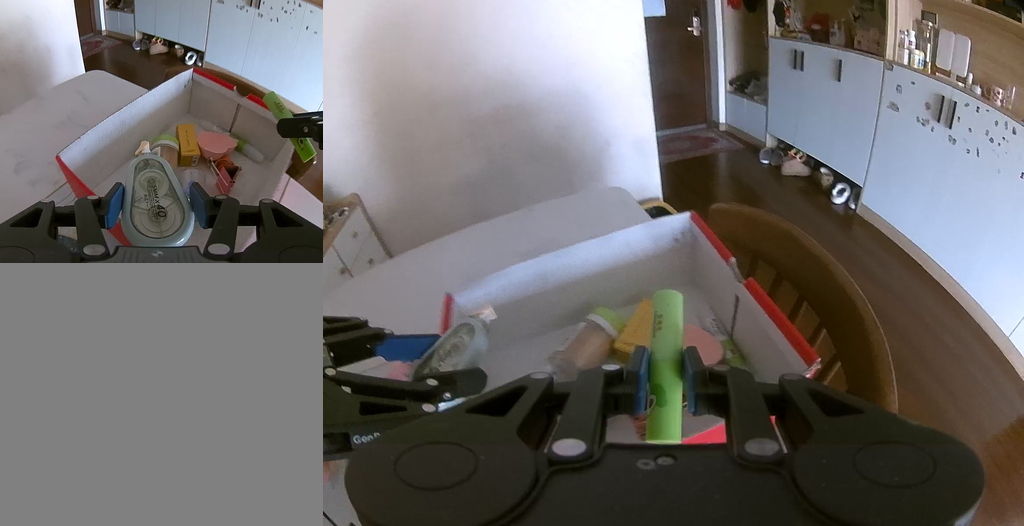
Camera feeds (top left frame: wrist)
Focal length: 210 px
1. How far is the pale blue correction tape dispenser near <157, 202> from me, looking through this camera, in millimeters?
Roughly 133 mm.
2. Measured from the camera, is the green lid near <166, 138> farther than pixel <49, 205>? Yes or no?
Yes
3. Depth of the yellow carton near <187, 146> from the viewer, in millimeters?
It's 321 mm away.
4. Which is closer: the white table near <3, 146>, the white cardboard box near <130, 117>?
The white cardboard box is closer.
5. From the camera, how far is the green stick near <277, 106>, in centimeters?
19.0 cm from the camera.
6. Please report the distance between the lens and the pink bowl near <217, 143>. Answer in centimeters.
Roughly 32.5 cm.
